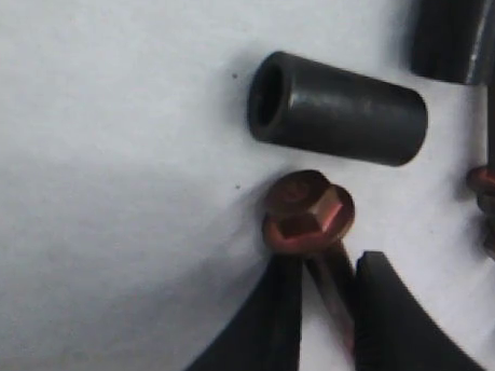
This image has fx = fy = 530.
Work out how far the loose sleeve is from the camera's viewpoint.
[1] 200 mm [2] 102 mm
[2]
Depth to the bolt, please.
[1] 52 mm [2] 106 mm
[2]
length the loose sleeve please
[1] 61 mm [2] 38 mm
[2]
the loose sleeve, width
17 mm
